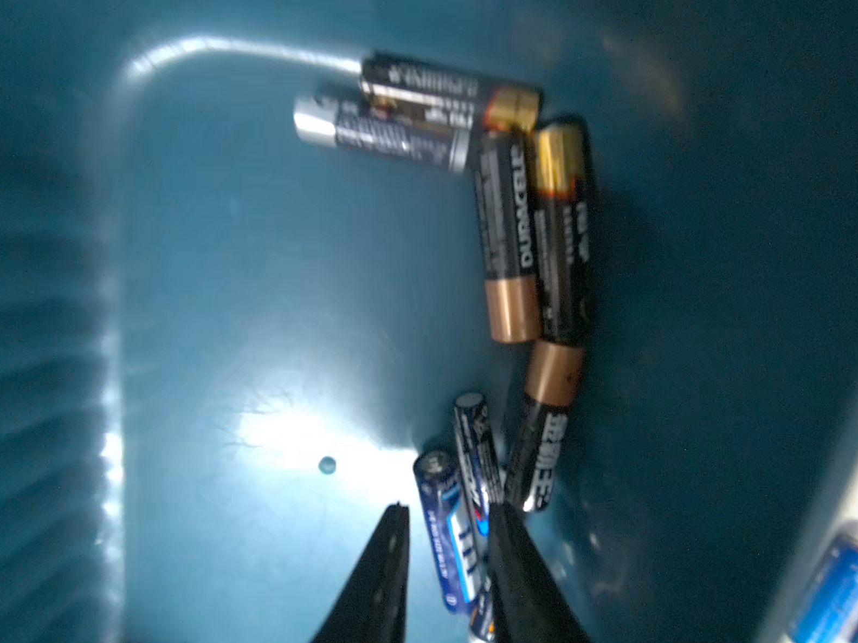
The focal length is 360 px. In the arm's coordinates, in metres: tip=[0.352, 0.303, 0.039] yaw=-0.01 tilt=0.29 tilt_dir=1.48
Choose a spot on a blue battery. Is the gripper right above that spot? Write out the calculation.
Blue battery: pixel (443, 528)
Spot straight below the gripper: (432, 501)
Offset right in the picture ≈ 0.003 m
Offset up in the picture ≈ -0.008 m
Picture right, in the arm's axes = (cos(yaw), sin(yaw)) = (cos(-0.01), sin(-0.01)) = (1.000, -0.010)
Picture up, in the arm's axes = (-sin(yaw), cos(yaw)) = (0.010, 1.000)
Move = offset right · picture right + offset up · picture up = 0.003 · (1.000, -0.010) + (-0.008) · (0.010, 1.000) = (0.003, -0.008) m
Goal = tip + move = (0.352, 0.303) + (0.003, -0.008) = (0.355, 0.295) m
Distance to move = √(0.003² + (-0.008)²) = 0.009 m
Lined up (within 0.02 m)? 0.009 < 0.02, so yes
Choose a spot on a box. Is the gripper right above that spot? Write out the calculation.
Box: pixel (239, 281)
Spot straight below the gripper: (432, 501)
Offset right in the picture ≈ -0.055 m
Offset up in the picture ≈ 0.058 m
Picture right, in the arm's axes = (cos(yaw), sin(yaw)) = (cos(-0.01), sin(-0.01)) = (1.000, -0.010)
Picture up, in the arm's axes = (-sin(yaw), cos(yaw)) = (0.010, 1.000)
Move = offset right · picture right + offset up · picture up = -0.055 · (1.000, -0.010) + 0.058 · (0.010, 1.000) = (-0.054, 0.059) m
Goal = tip + move = (0.352, 0.303) + (-0.054, 0.059) = (0.298, 0.362) m
Distance to move = √((-0.054)² + 0.059²) = 0.080 m
Lined up (within 0.02 m)? 0.080 ≥ 0.02, so no
